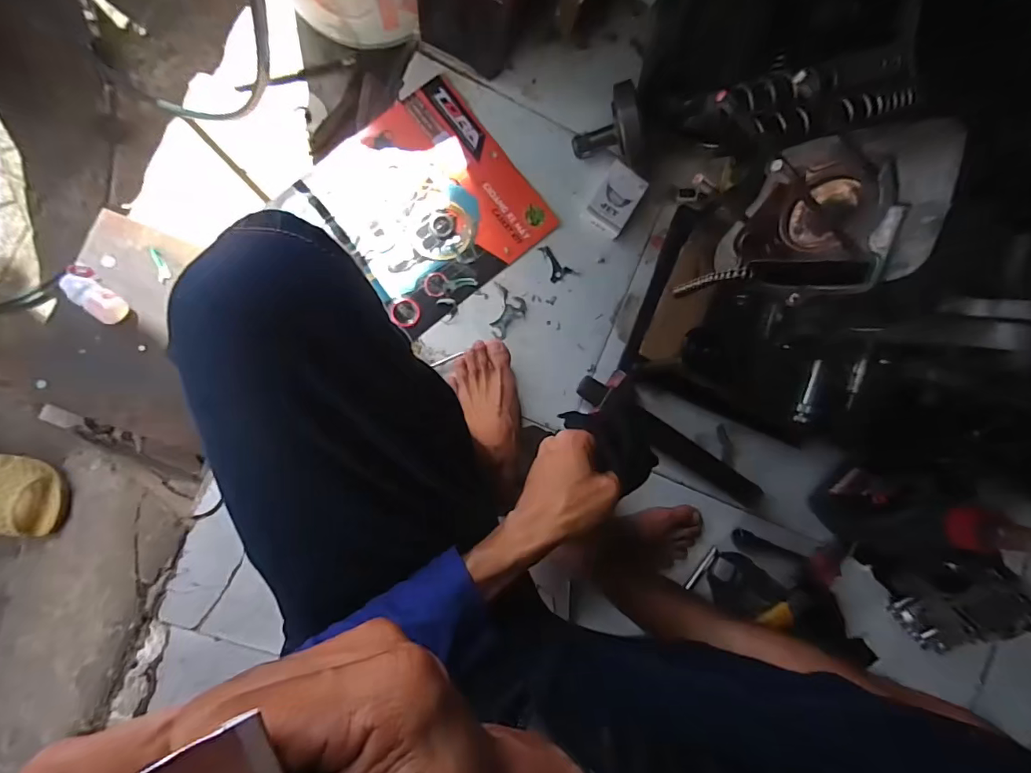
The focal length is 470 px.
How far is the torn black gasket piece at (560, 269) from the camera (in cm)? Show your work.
Opposite edges: (545, 245), (559, 281)
Physical size ≈ 5.5 cm
Apparent size = √((559 − 545)² + (281 − 245)²) = 39 px
Distance = focal length × physical size / apparent size = 470 × 5.5 / 39 = 66.3 cm
